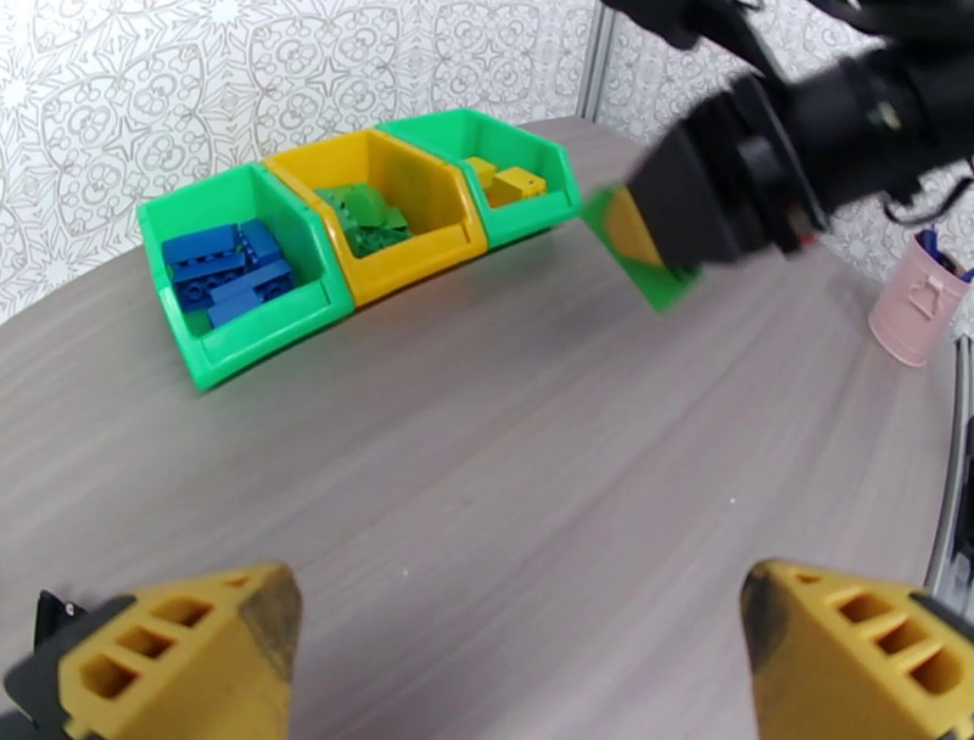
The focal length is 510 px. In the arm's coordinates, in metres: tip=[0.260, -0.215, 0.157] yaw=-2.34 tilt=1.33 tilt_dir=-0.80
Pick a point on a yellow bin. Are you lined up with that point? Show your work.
Yellow bin: pixel (414, 180)
Where the gripper would land if it went straight down: (475, 704)
Gap right in the image ≈ -0.072 m
Gap up in the image ≈ 0.373 m
Image right, in the arm's axes = (cos(yaw), sin(yaw)) = (cos(-2.34), sin(-2.34)) = (-0.696, -0.718)
Image up, in the arm's axes = (-sin(yaw), cos(yaw)) = (0.718, -0.696)
Move = gap right × image right + gap up × image up = -0.072 × (-0.696, -0.718) + 0.373 × (0.718, -0.696) = (0.318, -0.208) m
Goal = tip + move = (0.260, -0.215) + (0.318, -0.208) = (0.578, -0.423) m
Distance to move = √(0.318² + (-0.208)²) = 0.380 m
Lined up (within 0.02 m)? 0.380 ≥ 0.02, so no
